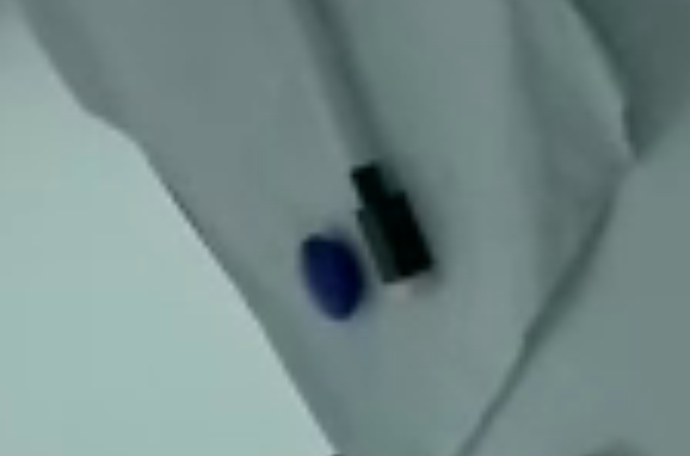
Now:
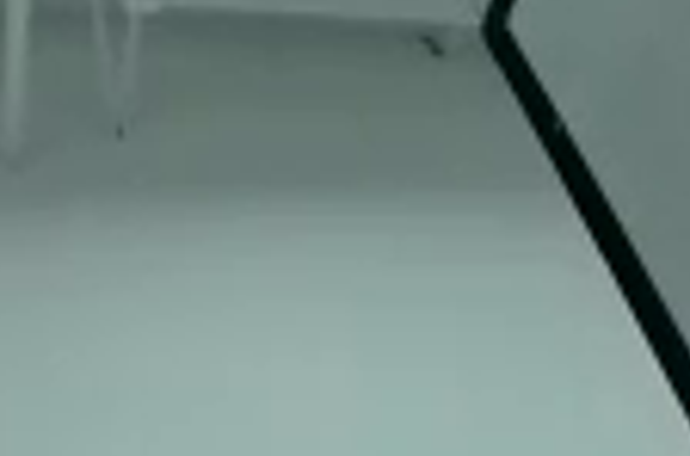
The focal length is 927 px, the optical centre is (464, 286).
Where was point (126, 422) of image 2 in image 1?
out of view
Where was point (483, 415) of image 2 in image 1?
hidden
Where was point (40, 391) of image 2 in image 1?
out of view
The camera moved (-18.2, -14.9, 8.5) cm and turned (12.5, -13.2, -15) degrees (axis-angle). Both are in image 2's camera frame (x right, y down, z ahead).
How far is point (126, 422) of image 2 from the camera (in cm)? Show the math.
Same point in image 1: out of view, so can't triangulate
Estimated depth ≈ 179.6 cm
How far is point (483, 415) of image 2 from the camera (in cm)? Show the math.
Same point in image 1: hidden, so can't triangulate
Estimated depth ≈ 210.1 cm
